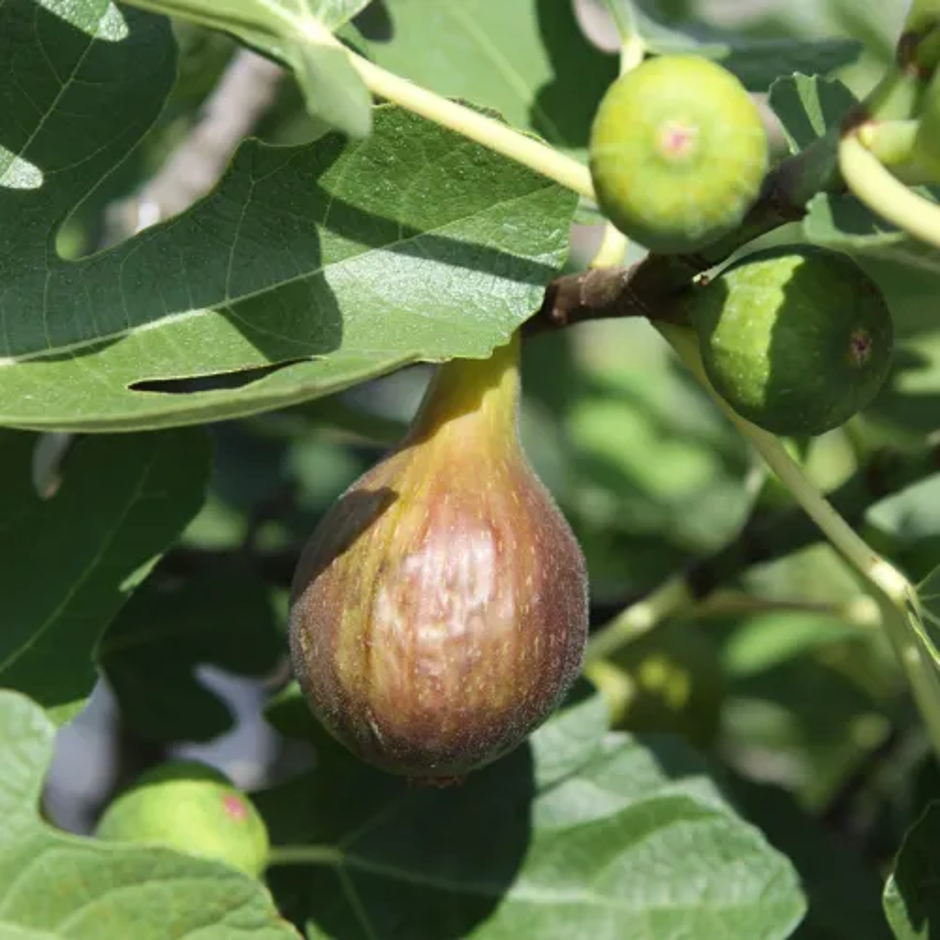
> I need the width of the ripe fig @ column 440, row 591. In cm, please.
Approx. 4.7 cm
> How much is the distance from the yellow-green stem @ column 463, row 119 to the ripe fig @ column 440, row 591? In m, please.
Approx. 0.075 m
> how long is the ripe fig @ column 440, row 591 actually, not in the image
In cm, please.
Approx. 7.1 cm
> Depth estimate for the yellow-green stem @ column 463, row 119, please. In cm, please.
Approx. 37.0 cm
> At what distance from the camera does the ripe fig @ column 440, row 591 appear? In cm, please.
Approx. 38.2 cm
